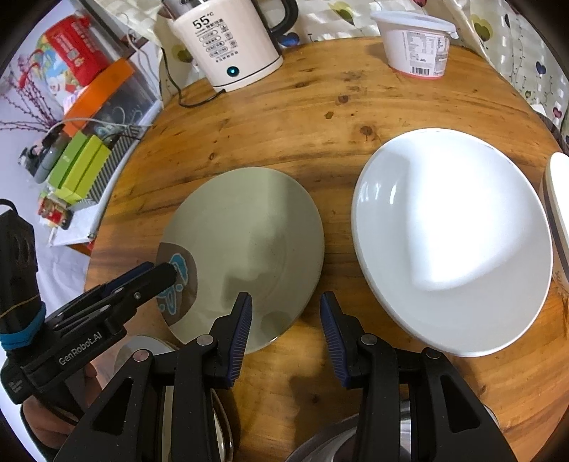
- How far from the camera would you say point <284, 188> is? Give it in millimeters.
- Somewhere near 157 mm.
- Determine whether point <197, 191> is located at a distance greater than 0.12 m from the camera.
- Yes
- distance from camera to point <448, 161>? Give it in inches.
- It's 3.3 in away.
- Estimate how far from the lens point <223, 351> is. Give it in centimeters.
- Estimated at 7.2 cm.
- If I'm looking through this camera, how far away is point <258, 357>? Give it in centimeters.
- It's roughly 13.5 cm from the lens.
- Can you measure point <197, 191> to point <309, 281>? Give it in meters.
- 0.136 m
